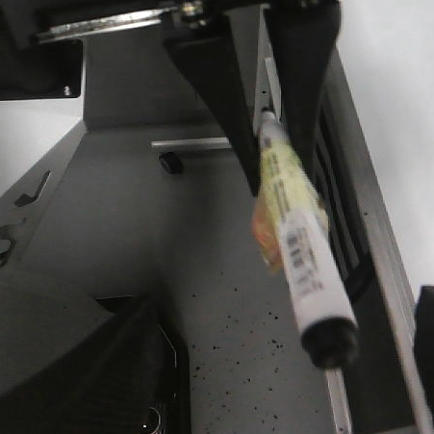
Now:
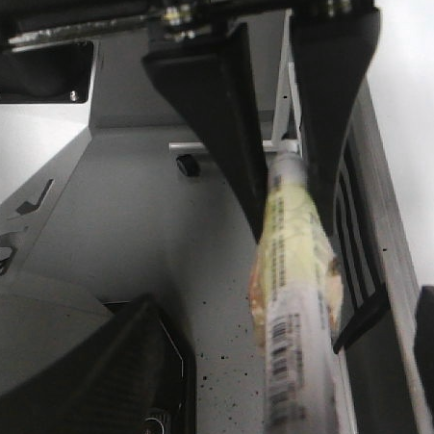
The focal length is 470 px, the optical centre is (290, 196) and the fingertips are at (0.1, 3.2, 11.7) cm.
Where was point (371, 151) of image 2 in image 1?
[349, 126]
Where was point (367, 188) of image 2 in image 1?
[347, 159]
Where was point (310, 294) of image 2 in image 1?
[310, 215]
